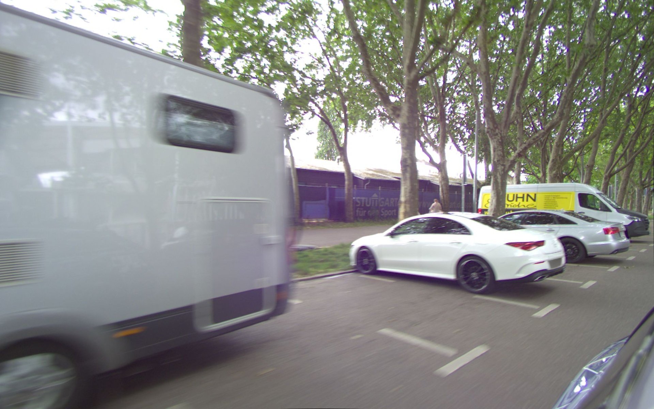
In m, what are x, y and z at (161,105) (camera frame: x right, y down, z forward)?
(-1.39, -0.79, 2.92)

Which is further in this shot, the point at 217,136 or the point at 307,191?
the point at 307,191

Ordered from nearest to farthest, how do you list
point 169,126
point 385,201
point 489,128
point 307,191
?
1. point 169,126
2. point 489,128
3. point 307,191
4. point 385,201

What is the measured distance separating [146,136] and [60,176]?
0.66 metres

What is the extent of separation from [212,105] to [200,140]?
34 cm

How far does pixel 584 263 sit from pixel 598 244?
622mm

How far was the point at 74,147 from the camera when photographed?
2.37 m

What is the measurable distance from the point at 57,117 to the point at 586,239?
11.0 metres

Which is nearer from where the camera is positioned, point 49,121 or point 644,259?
point 49,121

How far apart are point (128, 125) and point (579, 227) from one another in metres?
10.7

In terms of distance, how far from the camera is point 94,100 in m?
2.49

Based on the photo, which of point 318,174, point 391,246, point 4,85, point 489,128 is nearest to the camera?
point 4,85

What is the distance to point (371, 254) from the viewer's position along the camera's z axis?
8.04 metres

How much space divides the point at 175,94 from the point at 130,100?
1.18ft

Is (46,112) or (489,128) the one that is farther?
(489,128)

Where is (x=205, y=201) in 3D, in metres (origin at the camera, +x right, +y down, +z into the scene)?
(-1.08, 0.01, 3.10)

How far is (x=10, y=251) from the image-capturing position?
211 centimetres

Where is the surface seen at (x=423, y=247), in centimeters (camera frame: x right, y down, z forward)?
(205, 92, 687)

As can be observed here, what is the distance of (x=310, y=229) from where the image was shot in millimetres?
15503

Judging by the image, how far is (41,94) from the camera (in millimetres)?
2241

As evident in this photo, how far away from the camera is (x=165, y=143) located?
286 centimetres

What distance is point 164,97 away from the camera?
279 cm

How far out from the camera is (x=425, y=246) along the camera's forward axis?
683cm
